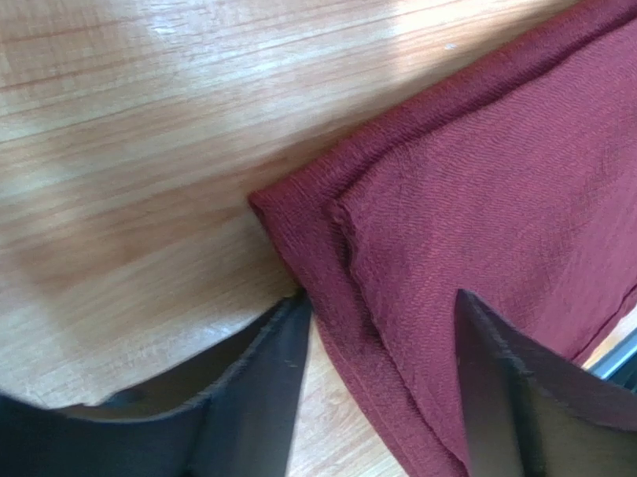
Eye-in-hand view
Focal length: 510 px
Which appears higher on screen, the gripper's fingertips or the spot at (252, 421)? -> The gripper's fingertips are higher in the image.
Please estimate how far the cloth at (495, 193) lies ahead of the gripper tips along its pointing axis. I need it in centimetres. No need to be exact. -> Along the tool axis, the cloth at (495, 193) sits beyond the tool tip by 4 centimetres.
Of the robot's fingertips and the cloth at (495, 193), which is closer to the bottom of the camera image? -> The robot's fingertips are nearer the bottom of the camera image than the cloth at (495, 193).
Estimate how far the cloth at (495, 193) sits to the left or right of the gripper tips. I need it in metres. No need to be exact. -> The sideways correction needed to align the end effector with the cloth at (495, 193) is 0.04 metres right.
